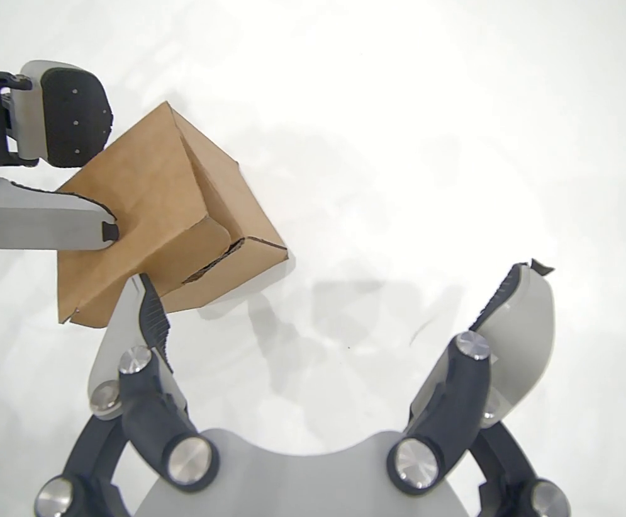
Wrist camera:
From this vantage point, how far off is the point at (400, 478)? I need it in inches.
2.1in.

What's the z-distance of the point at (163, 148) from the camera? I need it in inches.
5.5in.

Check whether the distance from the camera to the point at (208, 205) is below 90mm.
No.

